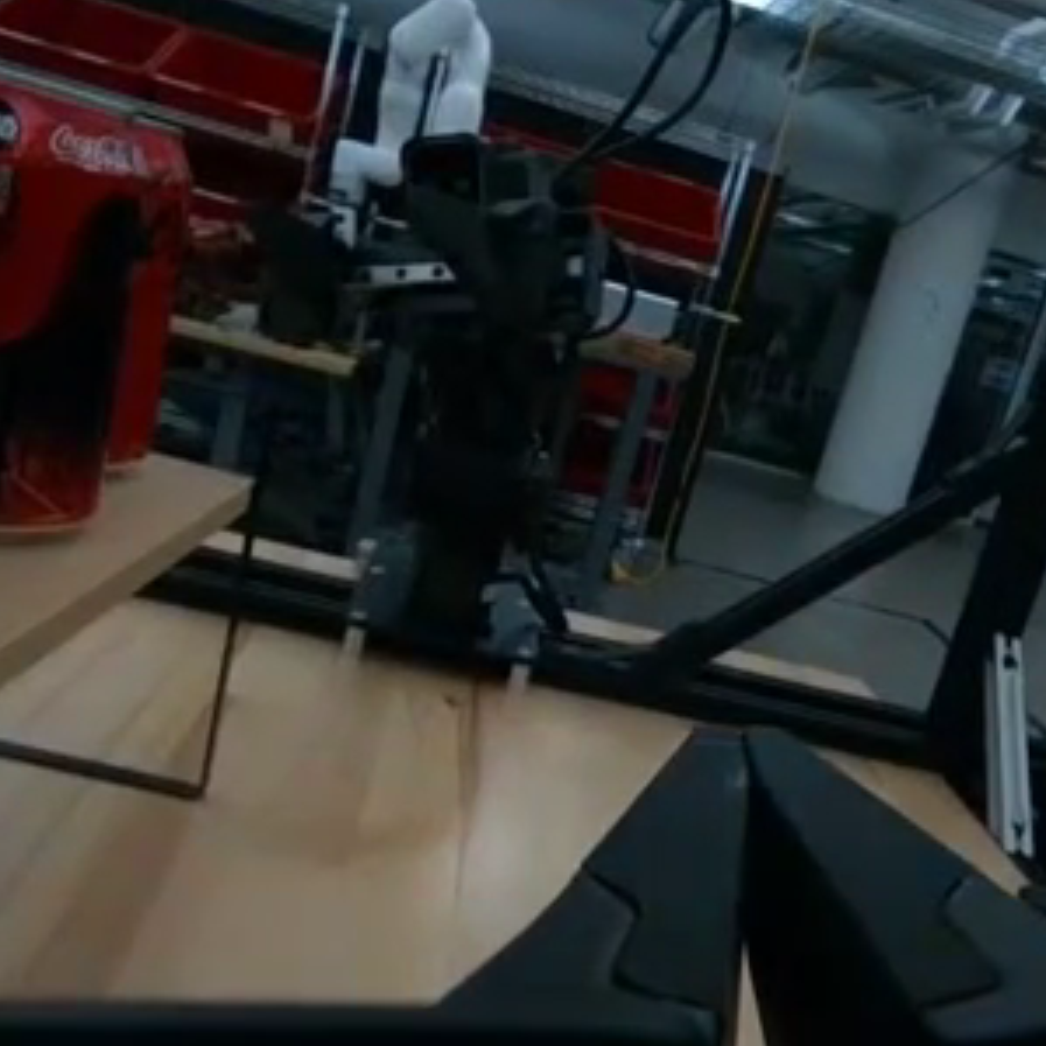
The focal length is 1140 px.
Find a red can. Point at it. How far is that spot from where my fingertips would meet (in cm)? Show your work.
Where the fingertips would meet: pixel (749, 786), depth ≈ 11.0 cm
Red can: pixel (57, 225), depth ≈ 29.0 cm
Ahead = object depth − fingertip depth = 29.0 − 11.0 = 18.0 cm
Right of the fingertips ≈ -16.1 cm
Down from the fingertips ≈ -11.3 cm
Total distance = √(ahead² + right² + down²) = √(18.0² + (-16.1)² + (-11.3)²) = 26.7 cm
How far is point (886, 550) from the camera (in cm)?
78.2
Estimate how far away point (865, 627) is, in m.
4.189
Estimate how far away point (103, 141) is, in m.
0.300
